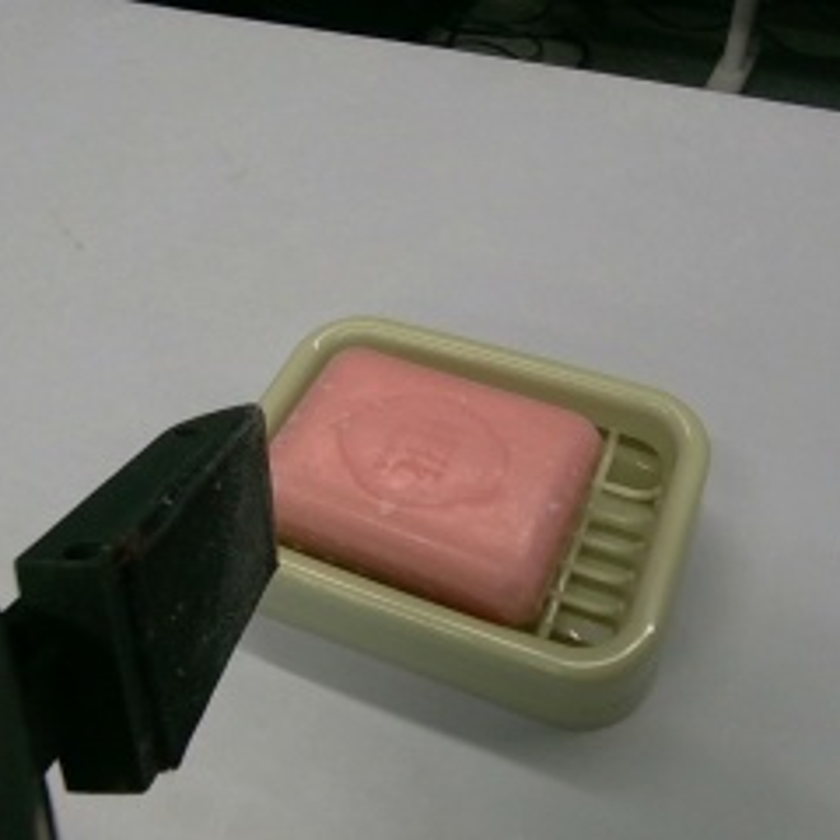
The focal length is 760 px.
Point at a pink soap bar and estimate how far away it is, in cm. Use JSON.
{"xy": [435, 467], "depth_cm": 18.3}
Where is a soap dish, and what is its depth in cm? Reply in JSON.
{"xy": [561, 670], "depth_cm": 16.5}
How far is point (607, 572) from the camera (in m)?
0.196
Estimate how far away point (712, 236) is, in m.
0.290
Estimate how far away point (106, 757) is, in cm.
6.6
